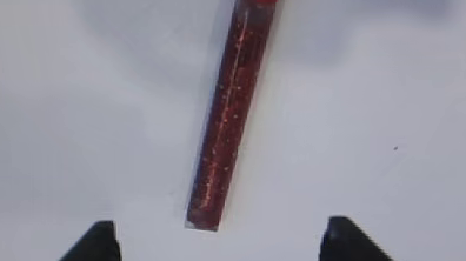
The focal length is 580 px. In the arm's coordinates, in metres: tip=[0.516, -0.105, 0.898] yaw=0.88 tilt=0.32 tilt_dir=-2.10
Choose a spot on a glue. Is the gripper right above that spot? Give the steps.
Glue: at (237, 79)
Where the gripper would land: (300, 58)
Gap right in the picture ≈ -0.021 m
Gap up in the picture ≈ -0.007 m
Picture right, in the arm's axes = (cos(yaw), sin(yaw)) = (cos(0.88), sin(0.88)) = (0.637, 0.771)
Picture up, in the arm's axes = (-sin(yaw), cos(yaw)) = (-0.771, 0.637)
Move = gap right × picture right + gap up × picture up = -0.021 × (0.637, 0.771) + (-0.007) × (-0.771, 0.637) = (-0.008, -0.021) m
Goal = tip + move = (0.516, -0.105) + (-0.008, -0.021) = (0.508, -0.126) m
Distance to move = √((-0.008)² + (-0.021)²) = 0.022 m
Lined up (within 0.02 m)? 0.022 ≥ 0.02, so no
